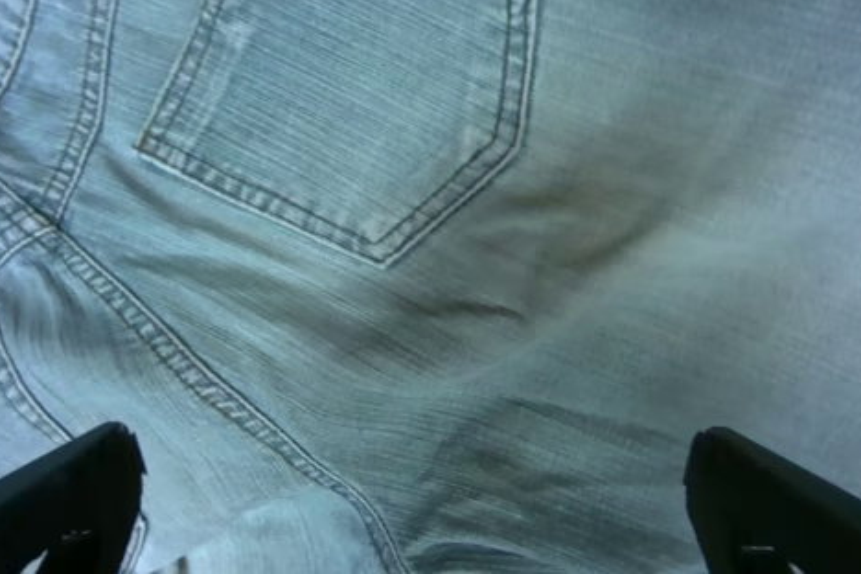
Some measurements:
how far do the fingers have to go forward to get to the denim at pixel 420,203 13.3 cm from the fingertips.
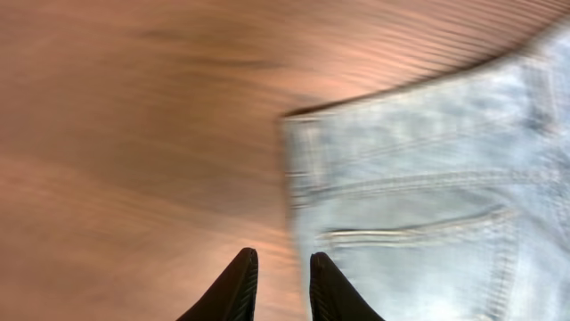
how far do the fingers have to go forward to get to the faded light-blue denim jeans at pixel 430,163 12.2 cm from the fingertips.
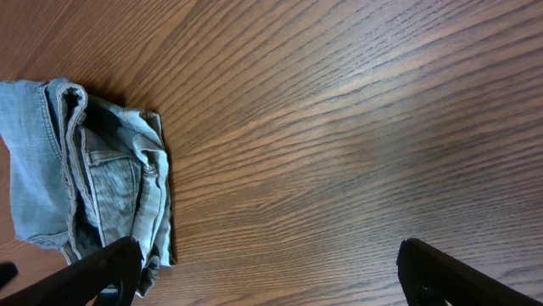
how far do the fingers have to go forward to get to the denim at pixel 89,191 14.4 cm from the fingertips.
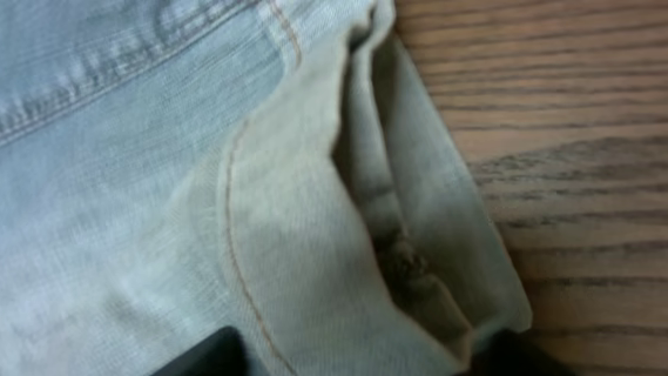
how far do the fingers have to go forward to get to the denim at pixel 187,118 6.6 cm from the fingertips.
